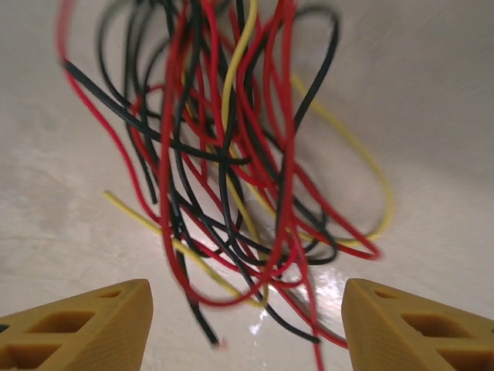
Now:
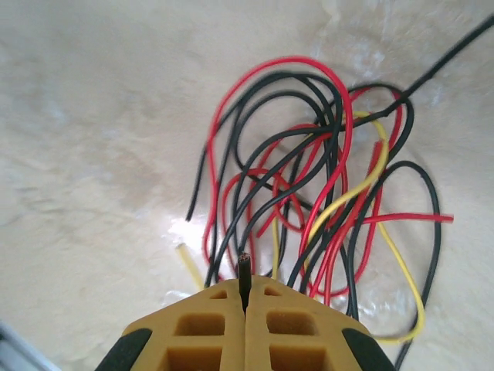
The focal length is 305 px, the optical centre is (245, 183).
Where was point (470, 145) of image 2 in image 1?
[368, 102]
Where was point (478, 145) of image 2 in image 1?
[376, 100]
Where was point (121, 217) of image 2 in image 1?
[45, 239]
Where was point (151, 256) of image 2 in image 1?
[82, 276]
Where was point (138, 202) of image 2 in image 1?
[58, 220]
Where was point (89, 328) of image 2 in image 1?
hidden
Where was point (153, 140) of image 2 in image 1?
[59, 153]
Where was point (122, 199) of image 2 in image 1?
[42, 220]
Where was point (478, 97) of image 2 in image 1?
[366, 49]
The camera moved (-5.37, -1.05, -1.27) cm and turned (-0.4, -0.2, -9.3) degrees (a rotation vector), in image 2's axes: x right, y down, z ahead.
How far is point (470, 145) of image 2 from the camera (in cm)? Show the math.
In image 1: (368, 102)
Lens distortion: small
Without the rotation = (368, 102) rotated by (0.4, 0.2, 9.3) degrees = (381, 121)
Parallax in x = 381 − 470 = -89 px
Pixels from centre = 381 − 245 = 136 px
Depth = (focal length × move right − pixels from centre × move ahead) ÷ parallax = (305 × (-5.37) − 136 × (-1.27)) ÷ (-89) = (-1637.85 − (-172.72)) ÷ (-89) = -1465.13 ÷ (-89) = 16.5 cm
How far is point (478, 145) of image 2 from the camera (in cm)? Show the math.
In image 1: (376, 100)
Lens distortion: small
Without the rotation = (376, 100) rotated by (0.4, 0.2, 9.3) degrees = (389, 120)
Parallax in x = 389 − 478 = -89 px
Pixels from centre = 389 − 245 = 144 px
Depth = (focal length × move right − pixels from centre × move ahead) ÷ parallax = (305 × (-5.37) − 144 × (-1.27)) ÷ (-89) = (-1637.85 − (-182.88)) ÷ (-89) = -1454.97 ÷ (-89) = 16.3 cm
